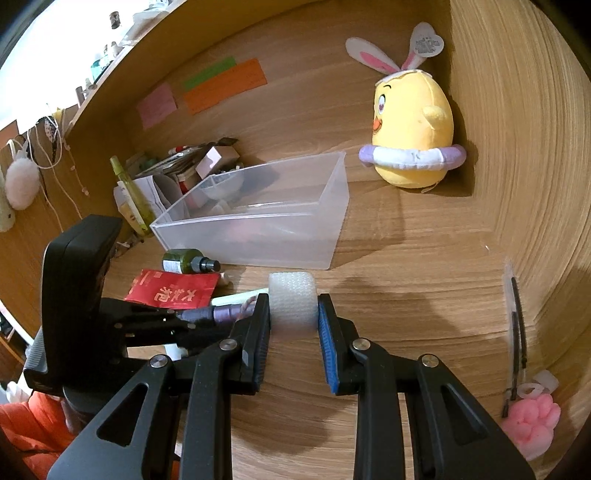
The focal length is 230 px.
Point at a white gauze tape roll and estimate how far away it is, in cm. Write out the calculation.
Pixel: (292, 290)
Edge pixels: (291, 272), (295, 339)
Size in pixels = √((295 − 291)² + (339 − 272)²) = 67 px
Real size ≈ 3.6 cm
Distance from the camera = focal length × real size ÷ size in pixels = 230 × 3.6 ÷ 67 = 12.4 cm
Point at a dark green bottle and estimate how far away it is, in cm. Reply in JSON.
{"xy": [177, 260], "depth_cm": 26.7}
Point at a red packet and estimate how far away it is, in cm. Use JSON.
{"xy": [154, 287], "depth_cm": 24.1}
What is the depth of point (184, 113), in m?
0.442
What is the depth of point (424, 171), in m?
0.240
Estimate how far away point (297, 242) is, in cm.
22.0
